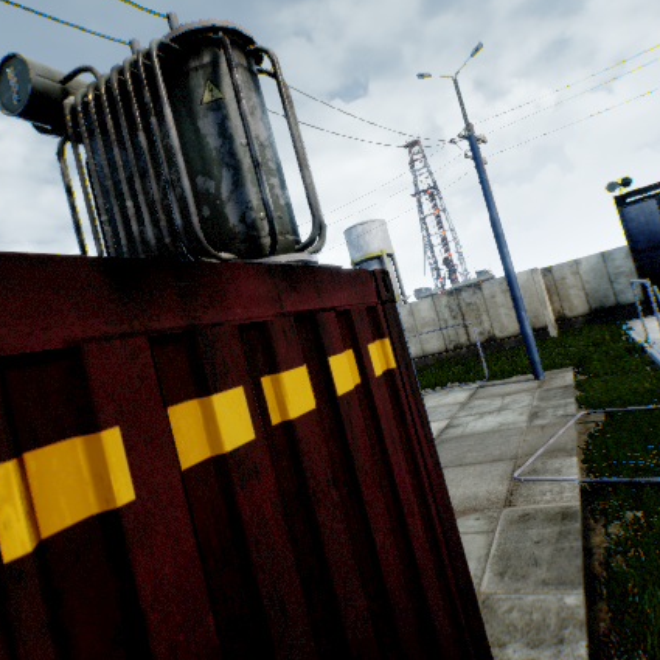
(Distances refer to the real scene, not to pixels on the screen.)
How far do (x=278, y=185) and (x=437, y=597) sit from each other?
4.66 m

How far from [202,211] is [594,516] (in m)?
5.83

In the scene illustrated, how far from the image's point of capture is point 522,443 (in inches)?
363

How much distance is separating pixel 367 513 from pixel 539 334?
2372cm

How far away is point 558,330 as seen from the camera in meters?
26.3

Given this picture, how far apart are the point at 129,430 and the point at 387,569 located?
1366mm

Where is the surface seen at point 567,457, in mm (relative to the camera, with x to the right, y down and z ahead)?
(3708, 1982, 7898)

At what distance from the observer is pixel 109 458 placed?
1.04m

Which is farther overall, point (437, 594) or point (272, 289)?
point (437, 594)

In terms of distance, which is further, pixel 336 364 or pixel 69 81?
pixel 69 81

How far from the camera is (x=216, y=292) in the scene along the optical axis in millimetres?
1484

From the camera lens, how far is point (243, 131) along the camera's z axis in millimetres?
5603

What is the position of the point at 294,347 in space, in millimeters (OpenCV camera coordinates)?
(-133, 59, 1807)

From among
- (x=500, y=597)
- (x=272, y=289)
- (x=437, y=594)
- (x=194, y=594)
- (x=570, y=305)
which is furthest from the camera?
(x=570, y=305)

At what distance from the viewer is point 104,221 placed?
5.59 meters

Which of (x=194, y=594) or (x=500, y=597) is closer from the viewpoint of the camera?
(x=194, y=594)

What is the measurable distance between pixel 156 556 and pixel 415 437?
181cm

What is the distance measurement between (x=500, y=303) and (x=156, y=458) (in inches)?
974

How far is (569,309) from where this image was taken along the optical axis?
25998mm

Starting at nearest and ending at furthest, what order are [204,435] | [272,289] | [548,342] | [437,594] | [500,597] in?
[204,435], [272,289], [437,594], [500,597], [548,342]

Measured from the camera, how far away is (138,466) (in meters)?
1.10

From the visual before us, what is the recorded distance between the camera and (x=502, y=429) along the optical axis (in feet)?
34.6

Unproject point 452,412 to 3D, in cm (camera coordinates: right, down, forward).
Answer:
(331, 221, 1362)
